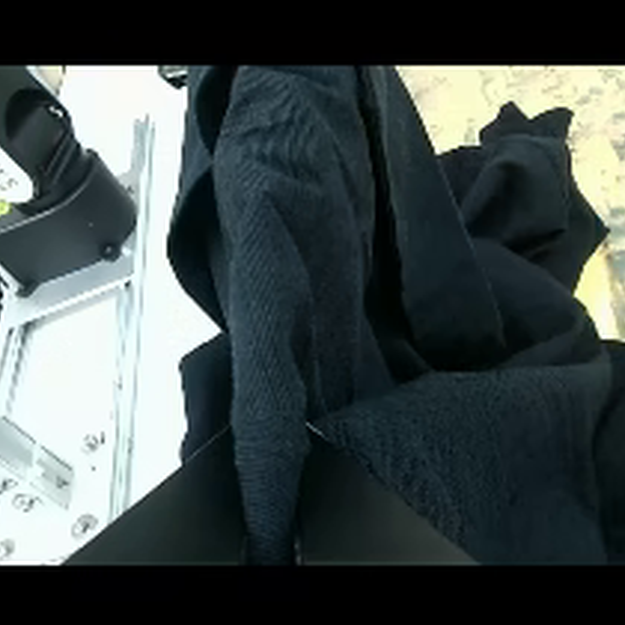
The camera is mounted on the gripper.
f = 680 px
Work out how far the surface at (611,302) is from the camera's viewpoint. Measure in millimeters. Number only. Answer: 444
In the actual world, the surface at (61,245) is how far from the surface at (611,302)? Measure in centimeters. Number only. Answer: 48.8
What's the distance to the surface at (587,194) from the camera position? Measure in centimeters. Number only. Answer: 50.8
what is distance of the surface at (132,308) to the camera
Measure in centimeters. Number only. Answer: 62.9
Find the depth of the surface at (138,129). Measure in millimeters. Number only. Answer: 843
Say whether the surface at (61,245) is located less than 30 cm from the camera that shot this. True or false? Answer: False.
